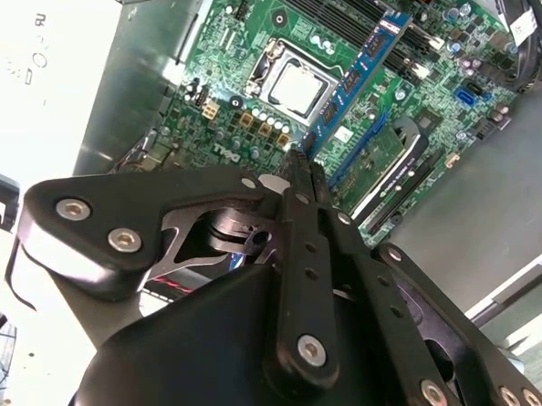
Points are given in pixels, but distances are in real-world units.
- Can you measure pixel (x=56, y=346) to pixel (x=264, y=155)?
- Somewhere around 27.1 centimeters.
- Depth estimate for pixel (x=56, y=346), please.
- I'd estimate 7.5 centimeters.
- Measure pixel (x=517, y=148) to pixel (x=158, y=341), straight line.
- ~29.5 centimeters
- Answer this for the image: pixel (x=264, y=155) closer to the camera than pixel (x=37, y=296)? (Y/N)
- N
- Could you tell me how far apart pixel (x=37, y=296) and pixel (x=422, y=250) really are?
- Around 30.0 centimeters, point to point.
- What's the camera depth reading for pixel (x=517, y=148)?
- Maybe 26.5 centimeters.
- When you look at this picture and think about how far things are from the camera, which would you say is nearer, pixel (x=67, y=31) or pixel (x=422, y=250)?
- That would be pixel (x=67, y=31).
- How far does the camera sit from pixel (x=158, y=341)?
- Maybe 6.2 centimeters.
